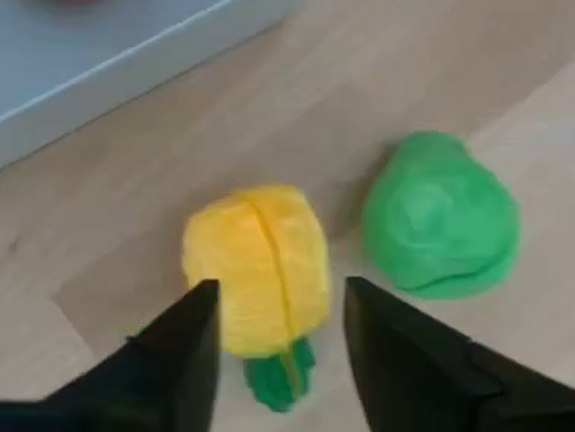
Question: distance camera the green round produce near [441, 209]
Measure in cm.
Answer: 16.3 cm

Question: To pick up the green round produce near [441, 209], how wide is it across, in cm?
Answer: 5.6 cm

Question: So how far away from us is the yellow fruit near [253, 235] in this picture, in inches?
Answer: 6.5 in

